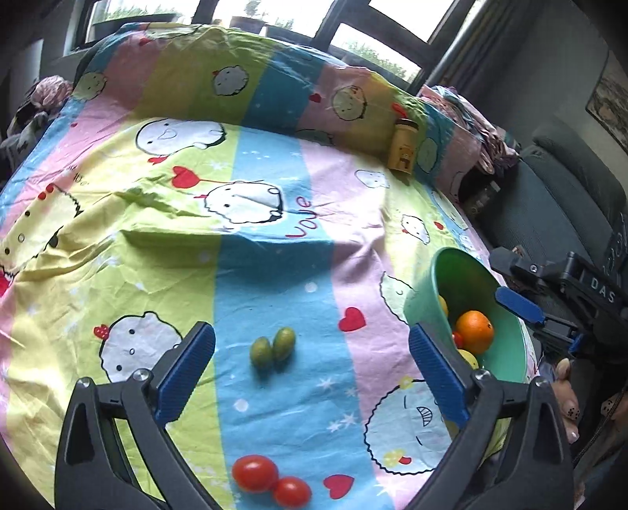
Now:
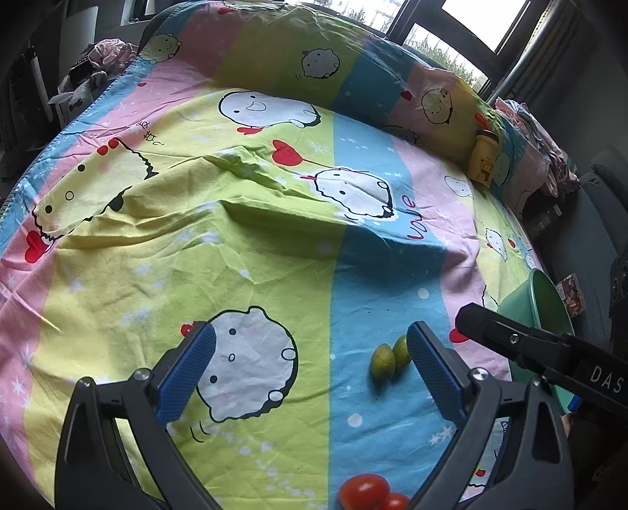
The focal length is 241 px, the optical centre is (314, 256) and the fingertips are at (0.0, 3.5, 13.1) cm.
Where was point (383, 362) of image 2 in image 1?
[256, 352]
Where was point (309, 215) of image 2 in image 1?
[188, 231]
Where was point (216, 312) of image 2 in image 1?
[118, 317]
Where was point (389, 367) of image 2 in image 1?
[263, 356]
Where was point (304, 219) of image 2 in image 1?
[184, 235]
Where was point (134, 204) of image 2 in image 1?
[66, 240]
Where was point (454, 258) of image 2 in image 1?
[345, 249]
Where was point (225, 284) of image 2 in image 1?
[125, 295]
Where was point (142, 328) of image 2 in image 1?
[74, 335]
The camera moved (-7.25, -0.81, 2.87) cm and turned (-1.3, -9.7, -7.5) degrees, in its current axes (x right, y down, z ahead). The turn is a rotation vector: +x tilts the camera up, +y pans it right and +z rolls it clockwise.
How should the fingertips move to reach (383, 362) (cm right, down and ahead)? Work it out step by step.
In image 1: (256, 352)
Lens distortion: too large to triangulate
Depth ≈ 15.5 cm
Right of the camera ≈ 4.8 cm
Down from the camera ≈ 7.5 cm
From the fingertips = (right, down, depth) − fingertips = (4.8, 7.5, 15.5) − (0.0, 3.5, 13.1) = (4.8, 4.0, 2.4) cm
If I closed now, would that point be between the fingertips? no
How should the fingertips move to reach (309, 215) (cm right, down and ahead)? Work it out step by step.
In image 1: (188, 231)
Lens distortion: too large to triangulate
Depth ≈ 18.8 cm
Right of the camera = (x − centre x) × depth ÷ focal length = (309 − 314) × 18.8 ÷ 241 = -0.4 cm
Down from the camera = (y − centre y) × depth ÷ focal length = (215 − 256) × 18.8 ÷ 241 = -3.2 cm
From the fingertips = (right, down, depth) − fingertips = (-0.4, -3.2, 18.8) − (0.0, 3.5, 13.1) = (-0.4, -6.7, 5.7) cm
If I closed now, would that point be between the fingertips? no
